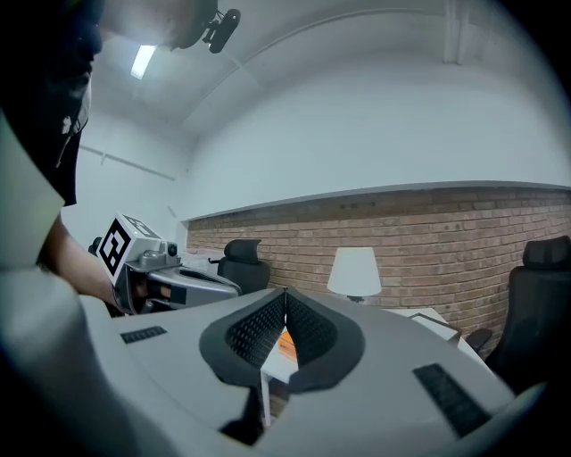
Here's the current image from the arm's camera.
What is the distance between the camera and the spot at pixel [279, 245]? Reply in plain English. Roughly 40.7 in.
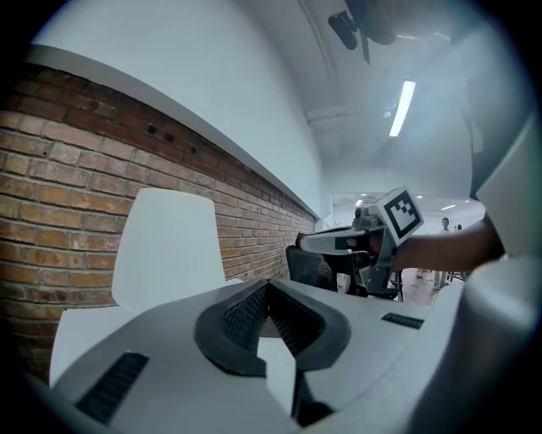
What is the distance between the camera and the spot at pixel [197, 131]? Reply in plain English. Roughly 16.9 in.
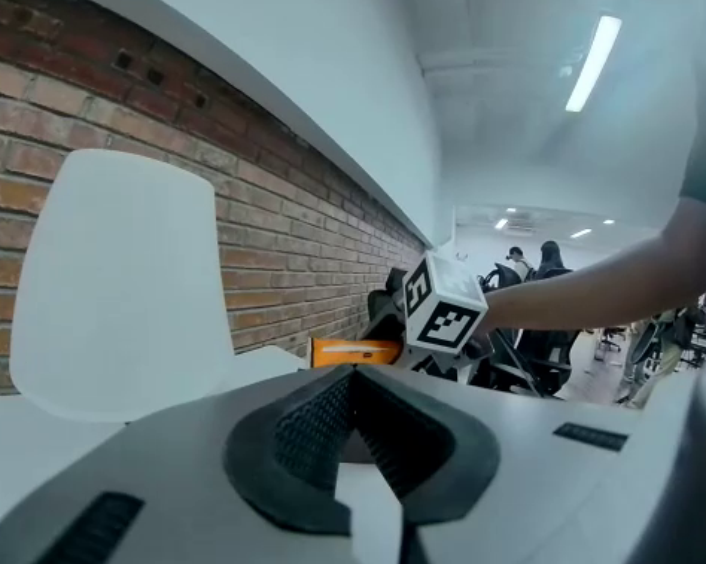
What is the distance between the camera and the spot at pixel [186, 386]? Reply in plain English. Roughly 5.5 in.
